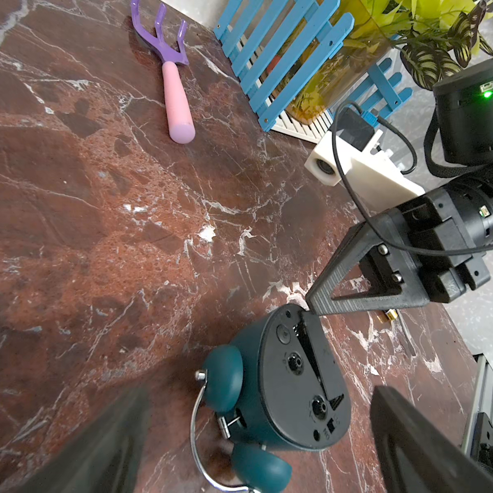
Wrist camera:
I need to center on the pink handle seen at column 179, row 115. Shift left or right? Left.
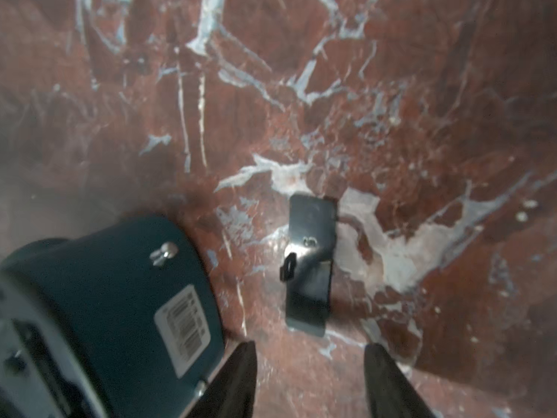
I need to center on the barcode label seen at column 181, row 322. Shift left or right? Left.
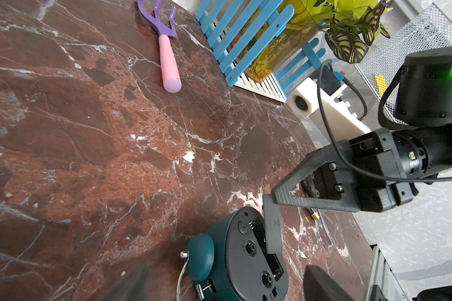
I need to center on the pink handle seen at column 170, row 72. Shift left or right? Left.
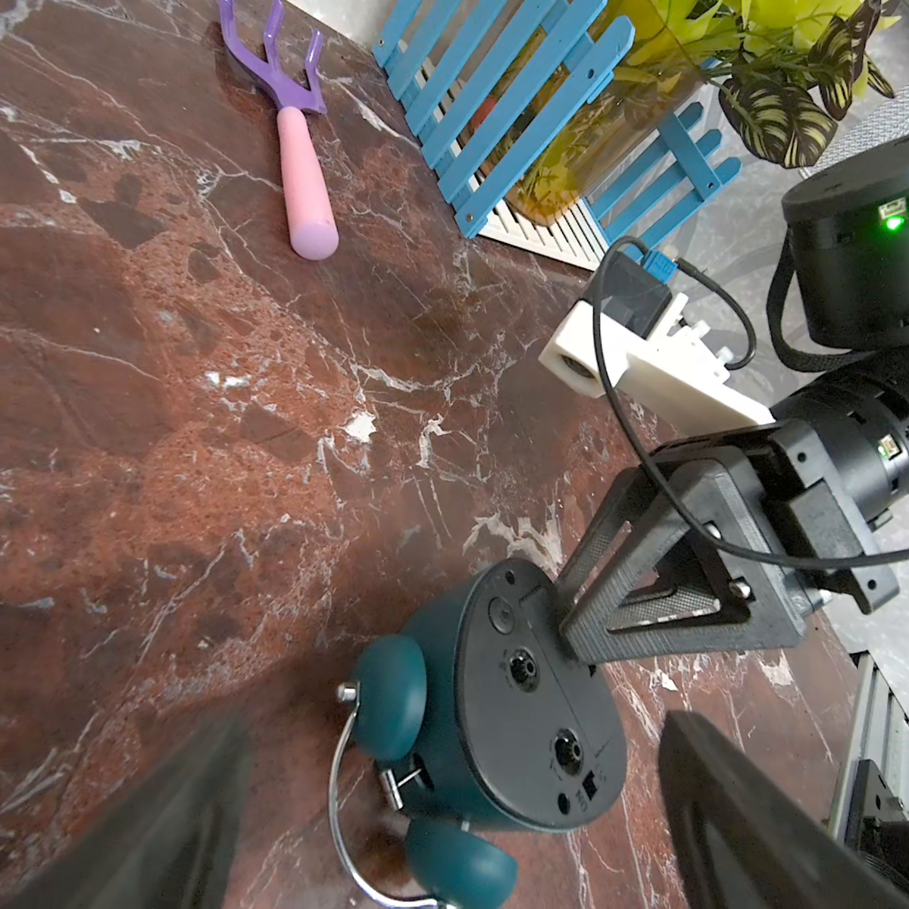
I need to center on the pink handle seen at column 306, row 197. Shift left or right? Left.
